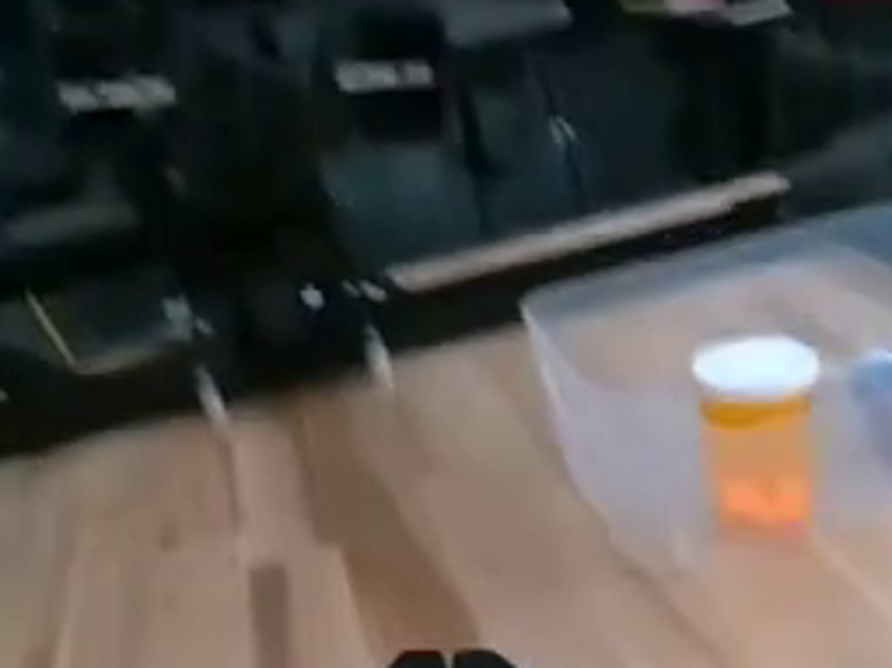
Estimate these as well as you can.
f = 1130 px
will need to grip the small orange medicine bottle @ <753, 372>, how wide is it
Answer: ~3.8 cm
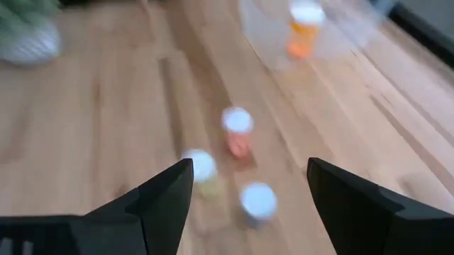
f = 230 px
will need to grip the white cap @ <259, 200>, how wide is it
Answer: ~2.9 cm
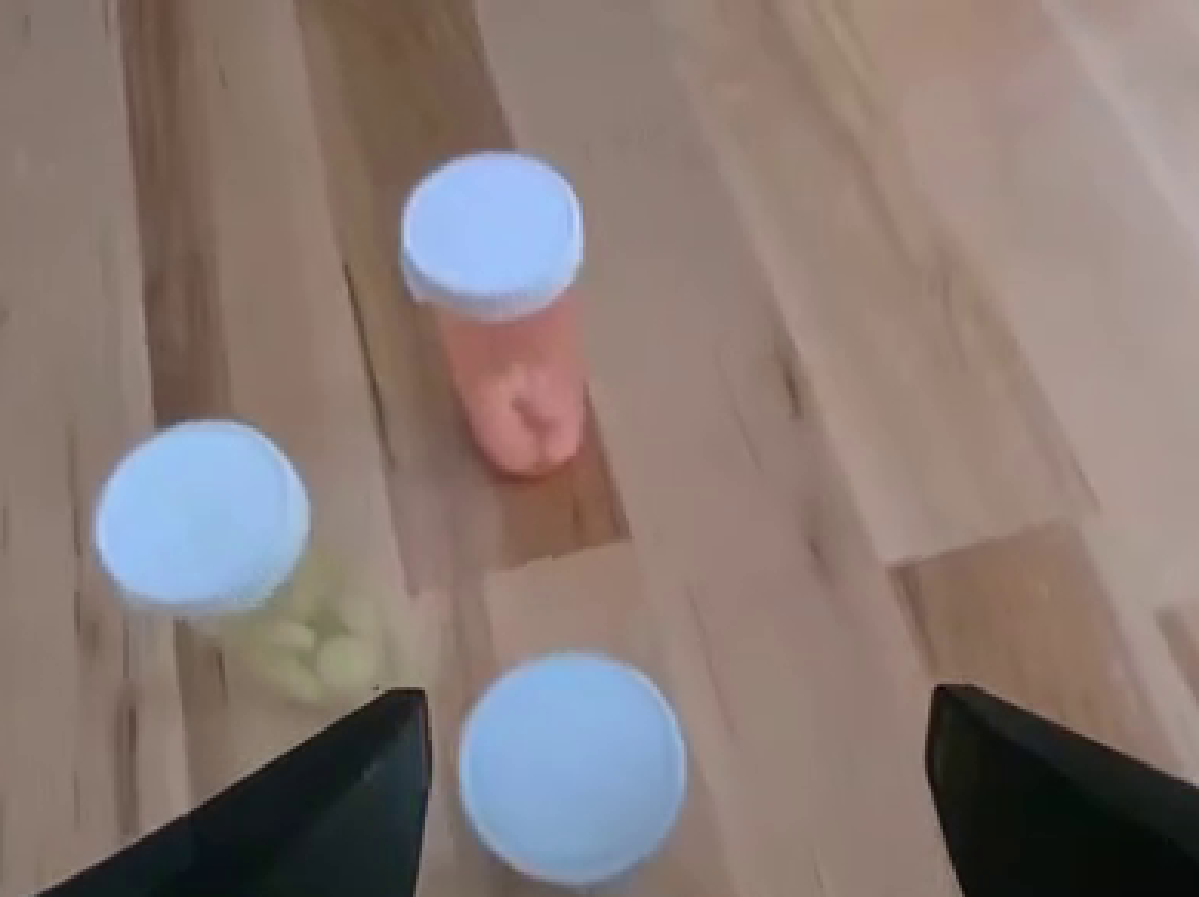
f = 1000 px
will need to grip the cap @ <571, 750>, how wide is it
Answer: ~2.5 cm
